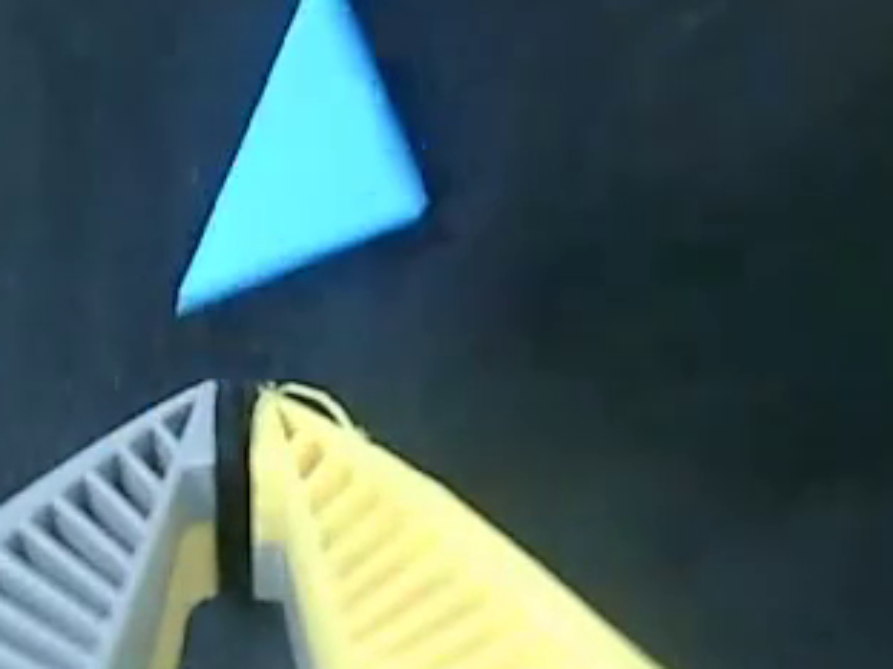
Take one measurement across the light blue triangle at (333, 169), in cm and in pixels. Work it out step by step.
Actual span ~ 2.5 cm
Opposite edges: (246, 132), (425, 209)
Apparent span = sqrt((425 - 246)**2 + (209 - 132)**2) = 195 px
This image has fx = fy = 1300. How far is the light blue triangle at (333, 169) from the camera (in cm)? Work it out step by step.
Depth = focal length * actual span / apparent span = 1300 * 2.5 / 195 = 16.7 cm
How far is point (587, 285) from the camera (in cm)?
16.5
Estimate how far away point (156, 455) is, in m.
0.12
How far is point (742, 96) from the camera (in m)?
0.16
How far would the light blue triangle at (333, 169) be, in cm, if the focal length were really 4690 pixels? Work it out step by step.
Depth = focal length * actual span / apparent span = 4690 * 2.5 / 195 = 60.1 cm
